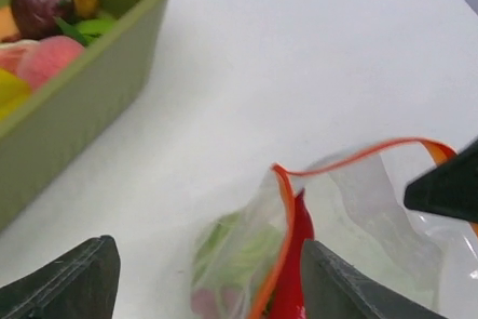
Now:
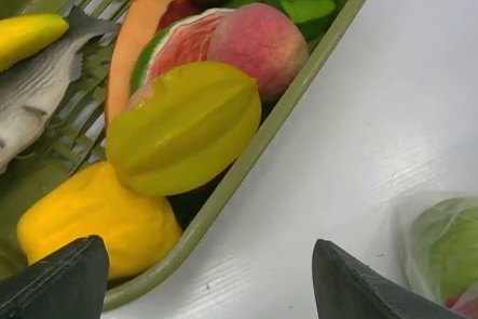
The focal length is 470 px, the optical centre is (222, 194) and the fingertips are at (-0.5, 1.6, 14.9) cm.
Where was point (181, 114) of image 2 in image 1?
out of view
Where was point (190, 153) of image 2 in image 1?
out of view
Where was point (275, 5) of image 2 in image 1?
[76, 39]
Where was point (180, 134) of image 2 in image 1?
out of view
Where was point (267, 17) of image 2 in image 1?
[63, 45]
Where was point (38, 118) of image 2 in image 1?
out of view
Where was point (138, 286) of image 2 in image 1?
out of view
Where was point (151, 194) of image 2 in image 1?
out of view
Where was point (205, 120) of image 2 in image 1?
out of view
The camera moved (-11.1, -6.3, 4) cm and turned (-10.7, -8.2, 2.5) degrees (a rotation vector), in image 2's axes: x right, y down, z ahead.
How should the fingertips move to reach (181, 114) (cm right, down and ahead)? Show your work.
Match in image 1: out of view, so can't triangulate
Depth ≈ 23.5 cm
Right of the camera = (x - centre x) × depth / focal length = (181 - 222) × 23.5 / 470 = -2.0 cm
Down from the camera = (y - centre y) × depth / focal length = (114 - 194) × 23.5 / 470 = -4.0 cm
Offset = (right, down, depth) - fingertips = (-2.0, -4.0, 23.5) - (-0.5, 1.6, 14.9) = (-1.5, -5.6, 8.6) cm
Between the fingers? no
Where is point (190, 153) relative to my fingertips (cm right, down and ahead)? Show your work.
Match in image 1: out of view, so can't triangulate
Depth ≈ 23.6 cm
Right of the camera = (x - centre x) × depth / focal length = (190 - 222) × 23.6 / 470 = -1.6 cm
Down from the camera = (y - centre y) × depth / focal length = (153 - 194) × 23.6 / 470 = -2.1 cm
Offset = (right, down, depth) - fingertips = (-1.6, -2.1, 23.6) - (-0.5, 1.6, 14.9) = (-1.1, -3.7, 8.7) cm
Between the fingers? no
